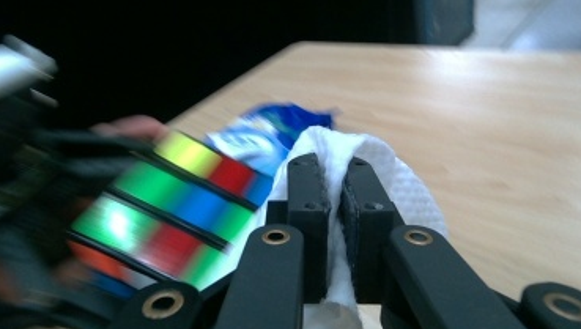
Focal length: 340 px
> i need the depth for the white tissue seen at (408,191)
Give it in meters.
0.127 m
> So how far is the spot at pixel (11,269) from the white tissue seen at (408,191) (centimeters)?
15.8 cm
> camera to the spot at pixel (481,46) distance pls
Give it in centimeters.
185.3 cm
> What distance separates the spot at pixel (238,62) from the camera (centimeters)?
129.3 cm
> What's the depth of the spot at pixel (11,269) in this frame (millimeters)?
138 mm
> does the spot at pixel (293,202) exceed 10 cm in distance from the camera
no
